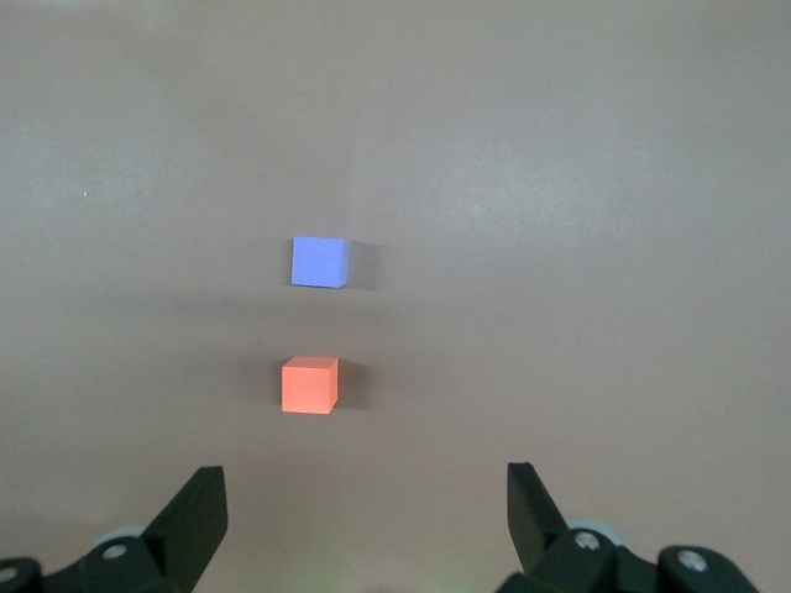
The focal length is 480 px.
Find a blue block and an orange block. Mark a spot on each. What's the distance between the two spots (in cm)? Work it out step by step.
Blue block: at (319, 264), depth ≈ 59.2 cm
Orange block: at (309, 376), depth ≈ 61.2 cm
Difference across the image ≈ 14.2 cm
Depth difference = 61.2 − 59.2 = 2.0 cm
Straight-line distance = √(difference across the image² + depth difference²) = √(14.2² + 2.0²) = 14.3 cm
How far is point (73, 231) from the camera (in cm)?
67.2
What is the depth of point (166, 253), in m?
0.67
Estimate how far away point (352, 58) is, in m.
0.62
